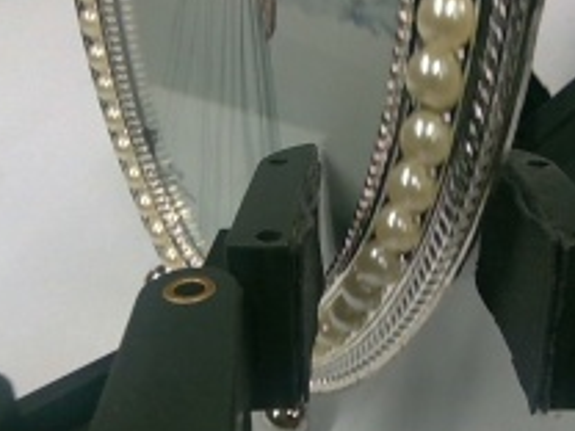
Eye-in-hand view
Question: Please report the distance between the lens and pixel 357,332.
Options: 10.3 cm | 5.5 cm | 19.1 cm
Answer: 10.3 cm

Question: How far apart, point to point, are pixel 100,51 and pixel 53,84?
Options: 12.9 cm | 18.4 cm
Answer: 12.9 cm

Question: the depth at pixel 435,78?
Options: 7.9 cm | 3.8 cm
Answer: 7.9 cm

